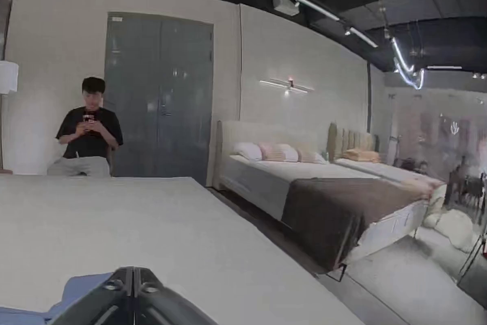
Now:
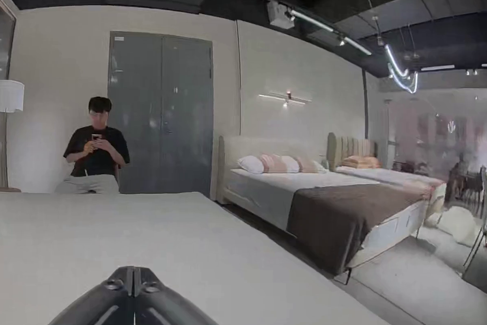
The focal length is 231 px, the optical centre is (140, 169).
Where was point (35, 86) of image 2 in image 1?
[30, 67]
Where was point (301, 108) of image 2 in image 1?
[303, 97]
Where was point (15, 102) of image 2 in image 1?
[10, 83]
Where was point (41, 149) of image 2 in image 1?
[36, 130]
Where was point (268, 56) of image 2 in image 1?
[271, 42]
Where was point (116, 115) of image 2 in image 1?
[113, 97]
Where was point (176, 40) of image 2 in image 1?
[176, 22]
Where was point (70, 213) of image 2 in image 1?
[54, 196]
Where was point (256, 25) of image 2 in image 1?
[259, 10]
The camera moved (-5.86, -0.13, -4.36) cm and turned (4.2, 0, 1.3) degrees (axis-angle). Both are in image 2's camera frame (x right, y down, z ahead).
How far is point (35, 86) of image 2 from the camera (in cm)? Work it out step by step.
In image 1: (30, 67)
Lens distortion: too large to triangulate
Depth ≈ 274.6 cm
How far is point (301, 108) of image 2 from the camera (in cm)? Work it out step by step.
In image 1: (303, 97)
Lens distortion: too large to triangulate
Depth ≈ 317.8 cm
